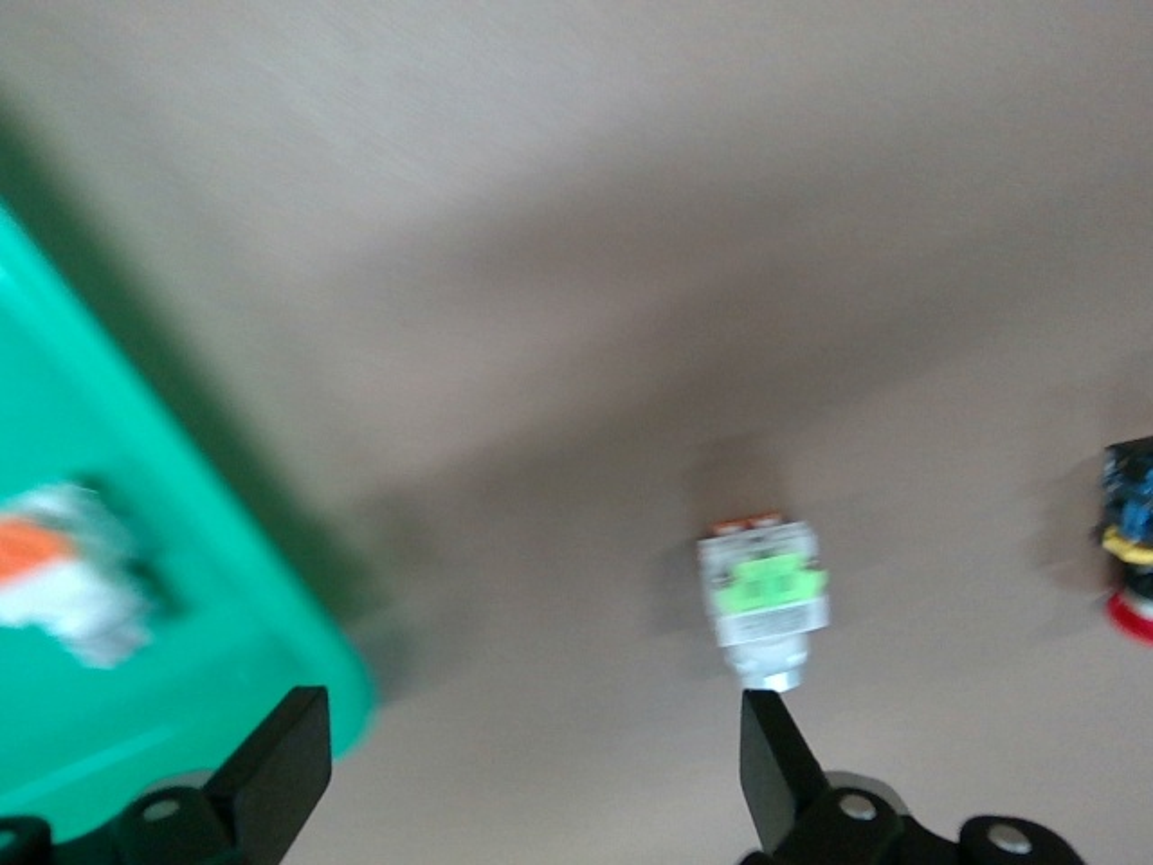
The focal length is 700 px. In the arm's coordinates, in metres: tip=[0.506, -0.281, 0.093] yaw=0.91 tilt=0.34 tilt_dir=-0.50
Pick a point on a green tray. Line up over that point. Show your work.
Green tray: pixel (242, 635)
Spot straight below the gripper: (536, 496)
Offset right in the image: about -0.116 m
Offset up in the image: about -0.052 m
Image right, in the arm's axes = (cos(yaw), sin(yaw)) = (cos(0.91), sin(0.91)) = (0.614, 0.790)
Image up, in the arm's axes = (-sin(yaw), cos(yaw)) = (-0.790, 0.614)
Move = offset right * image right + offset up * image up = -0.116 * (0.614, 0.790) + (-0.052) * (-0.790, 0.614) = (-0.030, -0.124) m
New position = tip + move = (0.506, -0.281) + (-0.030, -0.124) = (0.476, -0.405) m
Length of the move = sqrt((-0.030)^2 + (-0.124)^2) = 0.128 m
Lined up before the move (within 0.02 m)? 0.128 >= 0.02, so no
